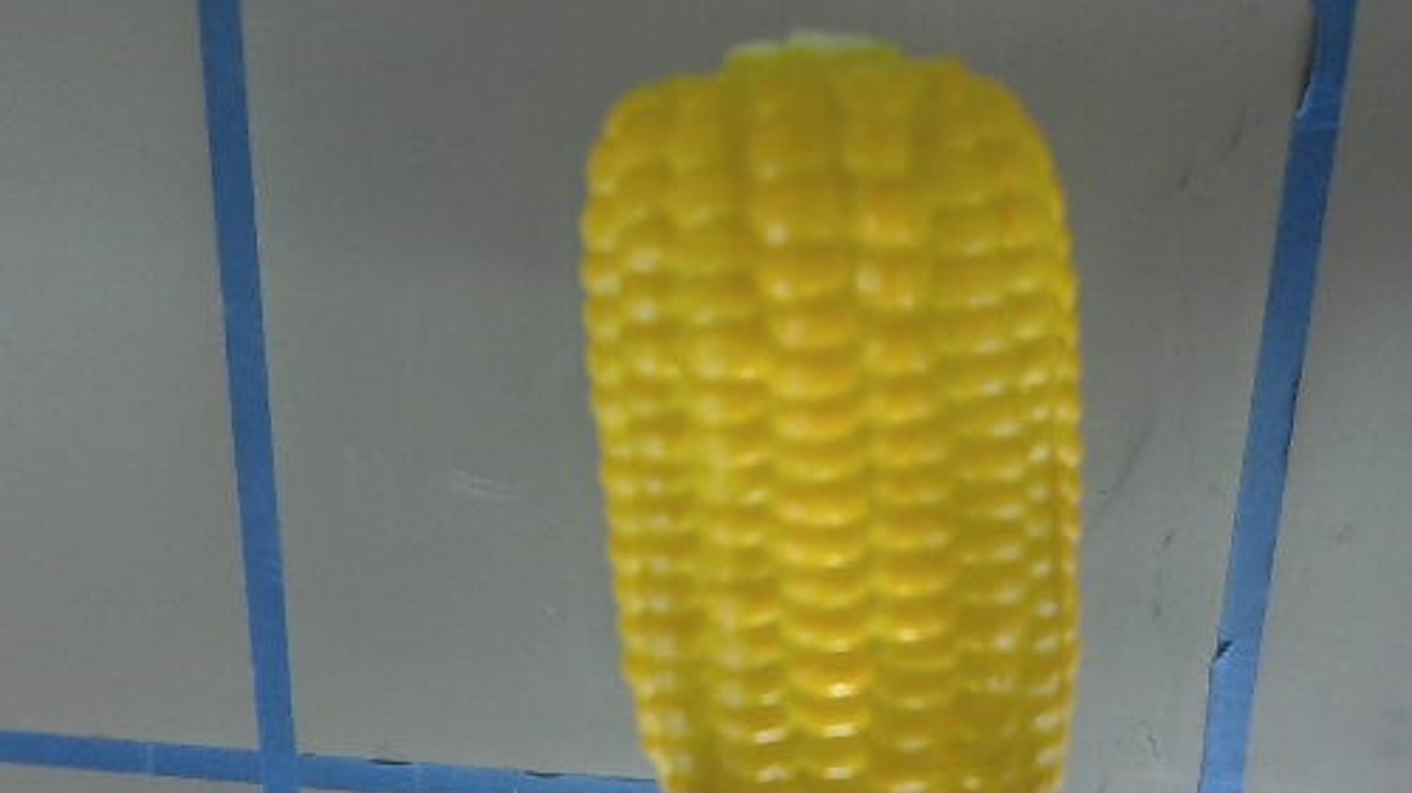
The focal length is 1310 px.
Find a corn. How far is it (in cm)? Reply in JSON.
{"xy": [831, 314], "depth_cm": 12.2}
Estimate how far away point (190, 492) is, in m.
0.318
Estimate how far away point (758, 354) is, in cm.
12.3
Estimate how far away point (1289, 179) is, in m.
0.280
